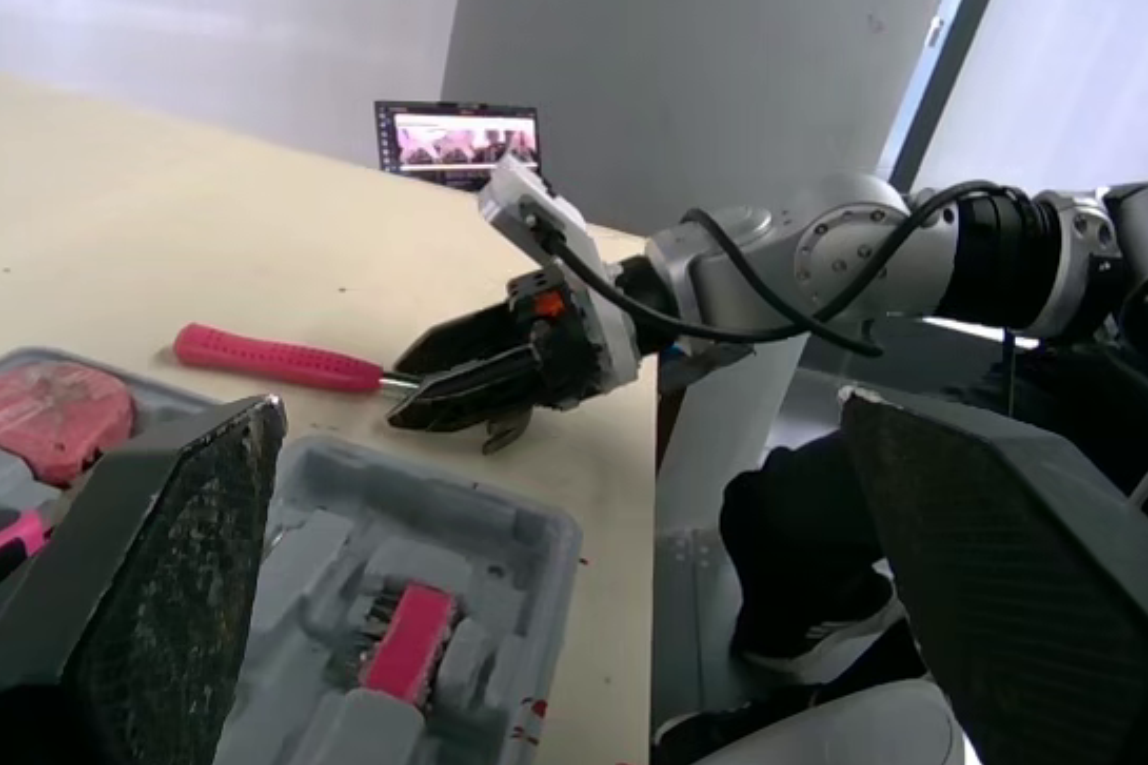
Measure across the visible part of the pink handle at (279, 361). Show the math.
True size: about 9.7 cm
Endpoints: (175, 340), (379, 382)
Size in the image = sqrt((379 - 175)^2 + (382 - 340)^2) = 208 px
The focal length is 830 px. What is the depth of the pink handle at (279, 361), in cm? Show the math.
Distance = focal length * true size / size in the image = 830 * 9.7 / 208 = 38.7 cm
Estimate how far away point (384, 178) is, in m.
0.736
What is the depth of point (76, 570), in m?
0.062
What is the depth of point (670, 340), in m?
0.375
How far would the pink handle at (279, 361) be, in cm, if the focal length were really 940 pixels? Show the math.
Distance = focal length * true size / size in the image = 940 * 9.7 / 208 = 43.8 cm
